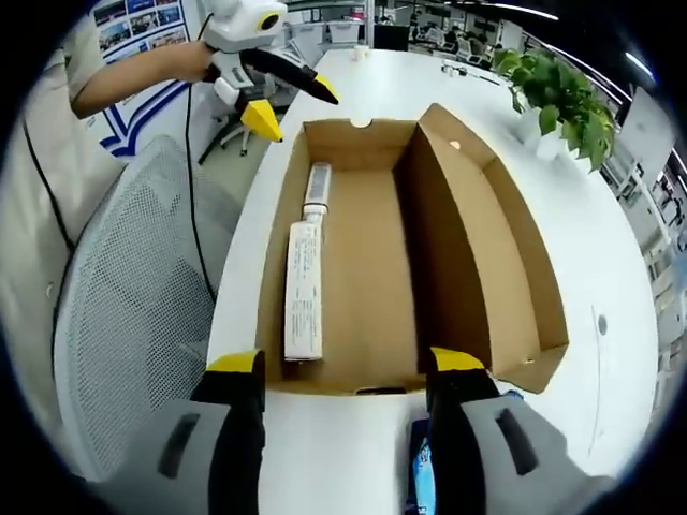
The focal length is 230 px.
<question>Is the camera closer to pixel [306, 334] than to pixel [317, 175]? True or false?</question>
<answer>True</answer>
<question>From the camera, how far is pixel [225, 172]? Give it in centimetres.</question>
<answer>153.1 centimetres</answer>
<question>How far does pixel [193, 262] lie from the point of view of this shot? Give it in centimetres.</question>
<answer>24.2 centimetres</answer>
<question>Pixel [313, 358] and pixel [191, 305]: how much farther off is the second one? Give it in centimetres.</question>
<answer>8.6 centimetres</answer>
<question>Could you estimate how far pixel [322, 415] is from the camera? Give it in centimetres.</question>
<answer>17.2 centimetres</answer>
